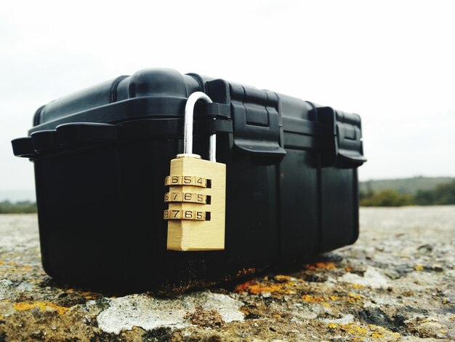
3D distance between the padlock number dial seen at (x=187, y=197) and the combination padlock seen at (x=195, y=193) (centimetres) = 0.4
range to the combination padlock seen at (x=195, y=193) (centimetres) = 24.4
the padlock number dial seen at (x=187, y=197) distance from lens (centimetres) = 24.2
